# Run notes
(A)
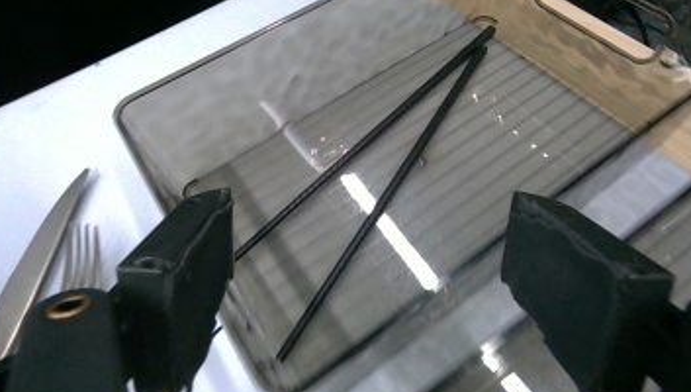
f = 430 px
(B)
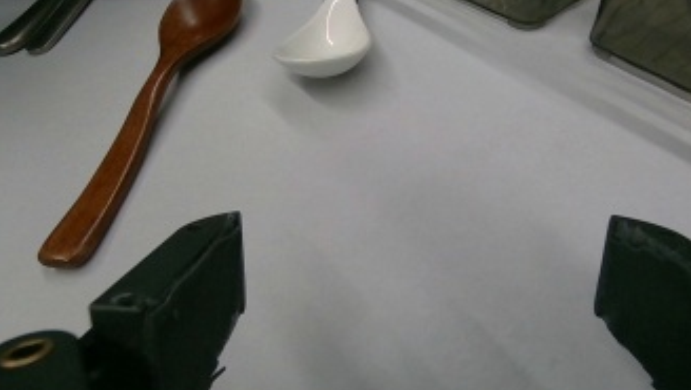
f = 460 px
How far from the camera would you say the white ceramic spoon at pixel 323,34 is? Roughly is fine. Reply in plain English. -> Looks like 22 cm.
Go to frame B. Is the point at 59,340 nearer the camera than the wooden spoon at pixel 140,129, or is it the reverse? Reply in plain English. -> The point at 59,340 sits closer.
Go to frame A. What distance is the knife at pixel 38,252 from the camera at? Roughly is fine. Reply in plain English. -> I'd estimate 24 cm.
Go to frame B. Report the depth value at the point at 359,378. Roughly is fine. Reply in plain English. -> The camera is 12 cm from the point at 359,378.
